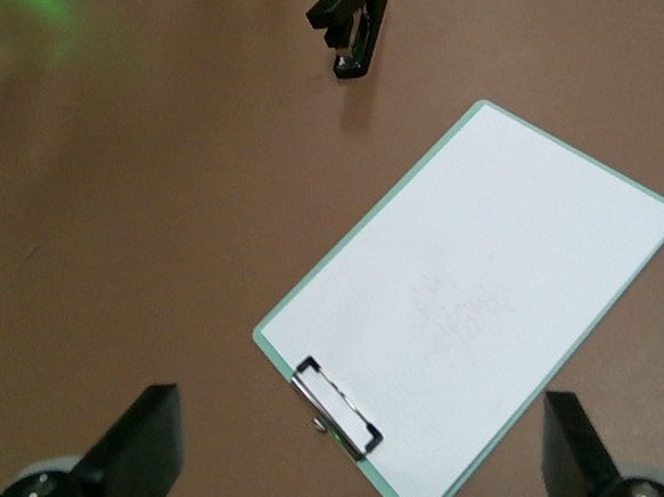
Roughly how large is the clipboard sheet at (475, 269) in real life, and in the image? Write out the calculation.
Real span ≈ 27.9 cm
Edges: (358, 407), (577, 152)
Span in pixels = √((577 − 358)² + (407 − 152)²) = 336 px
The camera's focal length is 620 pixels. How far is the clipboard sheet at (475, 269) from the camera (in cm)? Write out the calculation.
Depth = focal length × real span ÷ span in pixels = 620 × 27.9 ÷ 336 = 51.5 cm
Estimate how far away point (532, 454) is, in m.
0.419
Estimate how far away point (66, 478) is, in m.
0.109
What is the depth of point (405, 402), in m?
0.463
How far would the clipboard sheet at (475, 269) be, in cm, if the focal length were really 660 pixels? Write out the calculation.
Depth = focal length × real span ÷ span in pixels = 660 × 27.9 ÷ 336 = 54.8 cm
